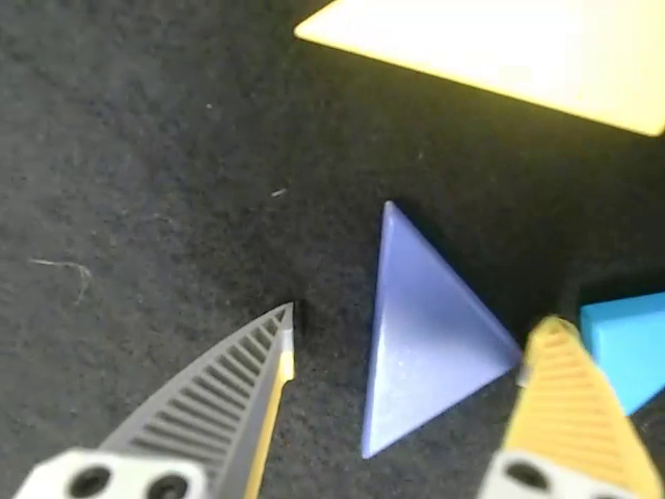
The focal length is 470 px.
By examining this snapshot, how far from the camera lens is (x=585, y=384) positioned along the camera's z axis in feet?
0.295

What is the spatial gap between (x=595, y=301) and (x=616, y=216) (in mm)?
20

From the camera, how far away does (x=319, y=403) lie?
11.6 centimetres

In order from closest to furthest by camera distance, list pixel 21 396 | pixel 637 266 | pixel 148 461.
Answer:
pixel 148 461 → pixel 637 266 → pixel 21 396

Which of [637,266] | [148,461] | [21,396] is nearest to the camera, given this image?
[148,461]

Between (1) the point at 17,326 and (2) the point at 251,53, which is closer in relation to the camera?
(2) the point at 251,53

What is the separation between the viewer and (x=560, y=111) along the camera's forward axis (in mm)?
85

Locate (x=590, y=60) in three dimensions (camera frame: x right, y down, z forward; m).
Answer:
(0.046, -0.031, 0.081)

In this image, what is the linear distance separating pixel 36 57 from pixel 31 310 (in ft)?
0.186

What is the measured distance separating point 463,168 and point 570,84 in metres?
0.023

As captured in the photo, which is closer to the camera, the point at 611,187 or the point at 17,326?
the point at 611,187

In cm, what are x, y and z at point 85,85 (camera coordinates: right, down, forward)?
(-4.4, -2.9, 8.8)

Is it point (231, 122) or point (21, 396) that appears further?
point (21, 396)

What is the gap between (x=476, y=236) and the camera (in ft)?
0.314

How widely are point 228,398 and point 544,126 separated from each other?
78mm

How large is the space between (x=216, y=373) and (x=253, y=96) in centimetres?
5.6

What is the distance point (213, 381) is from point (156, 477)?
0.026 m

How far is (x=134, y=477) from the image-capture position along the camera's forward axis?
0.230 ft

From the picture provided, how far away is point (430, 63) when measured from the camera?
0.274 ft

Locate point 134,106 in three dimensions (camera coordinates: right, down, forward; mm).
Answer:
(-35, -26, 89)

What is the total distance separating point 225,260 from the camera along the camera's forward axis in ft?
0.333

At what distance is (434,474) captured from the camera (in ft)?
0.404

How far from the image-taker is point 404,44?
0.270 ft
